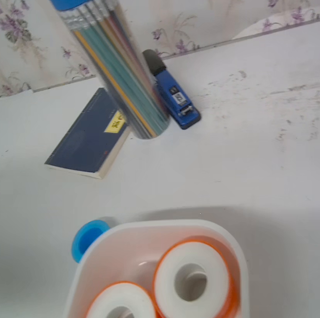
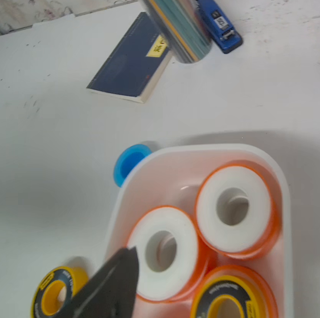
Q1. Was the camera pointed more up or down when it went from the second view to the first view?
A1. Up

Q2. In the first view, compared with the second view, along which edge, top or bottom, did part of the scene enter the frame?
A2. Top

